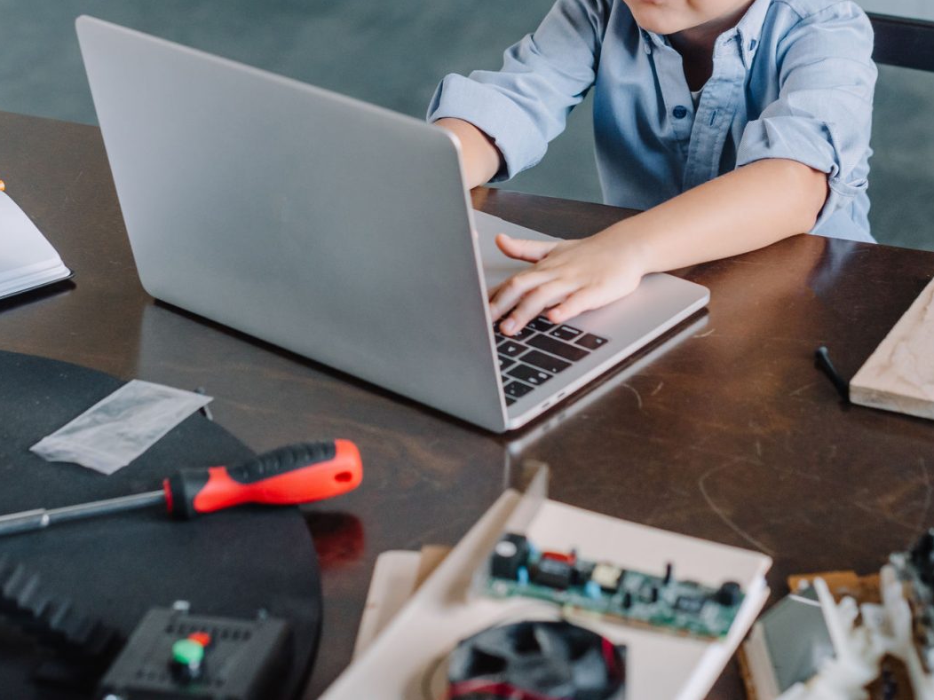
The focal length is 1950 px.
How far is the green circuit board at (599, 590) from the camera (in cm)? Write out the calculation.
Edges: (488, 561), (737, 612)
True span across the view ≈ 11.6 cm
Span in the image = √((737 - 488)² + (612 - 561)²) = 254 px
Depth = focal length · true span / span in the image = 1950 · 11.6 / 254 = 89.1 cm
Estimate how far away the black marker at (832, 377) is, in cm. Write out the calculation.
Edges: (816, 347), (850, 404)
True span across the view ≈ 3.9 cm
Span in the image = √((850 - 816)² + (404 - 347)²) = 66 px
Depth = focal length · true span / span in the image = 1950 · 3.9 / 66 = 115.2 cm
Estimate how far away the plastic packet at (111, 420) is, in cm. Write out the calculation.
Edges: (31, 451), (211, 399)
True span across the view ≈ 10.5 cm
Span in the image = √((211 - 31)² + (451 - 399)²) = 187 px
Depth = focal length · true span / span in the image = 1950 · 10.5 / 187 = 109.5 cm
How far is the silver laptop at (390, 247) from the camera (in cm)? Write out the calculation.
Edges: (81, 57), (707, 303)
True span across the view ≈ 39.1 cm
Span in the image = √((707 - 81)² + (303 - 57)²) = 673 px
Depth = focal length · true span / span in the image = 1950 · 39.1 / 673 = 113.3 cm
